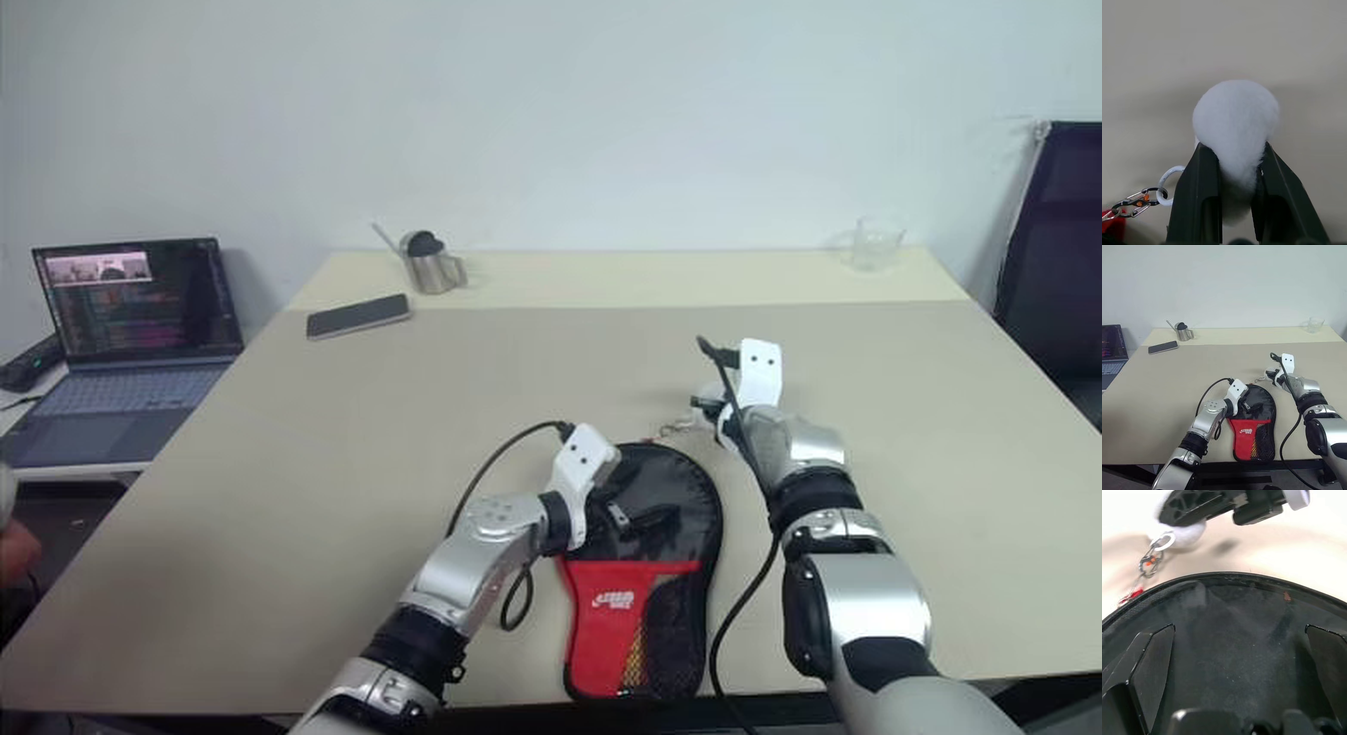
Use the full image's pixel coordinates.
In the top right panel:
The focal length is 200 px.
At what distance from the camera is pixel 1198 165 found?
0.064m

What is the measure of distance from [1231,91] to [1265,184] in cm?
3.4

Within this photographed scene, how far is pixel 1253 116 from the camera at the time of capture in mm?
72

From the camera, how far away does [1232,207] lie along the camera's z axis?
72 mm

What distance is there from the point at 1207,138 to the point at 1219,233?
3.1cm

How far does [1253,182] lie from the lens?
6.8 centimetres

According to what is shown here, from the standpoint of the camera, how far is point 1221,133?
7.0 centimetres

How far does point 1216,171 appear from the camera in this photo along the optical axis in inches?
2.46

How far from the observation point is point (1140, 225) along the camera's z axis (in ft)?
0.456

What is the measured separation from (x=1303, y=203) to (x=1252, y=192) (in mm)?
16

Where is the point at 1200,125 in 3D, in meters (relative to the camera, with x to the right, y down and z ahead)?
(-0.009, 0.001, 0.076)

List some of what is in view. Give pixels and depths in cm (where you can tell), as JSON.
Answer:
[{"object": "small clip", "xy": [1133, 199]}, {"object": "pompom", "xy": [1235, 128], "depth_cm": 6.9}]

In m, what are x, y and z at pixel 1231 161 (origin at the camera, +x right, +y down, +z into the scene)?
(0.002, 0.013, 0.068)

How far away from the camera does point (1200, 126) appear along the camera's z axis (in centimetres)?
7.6
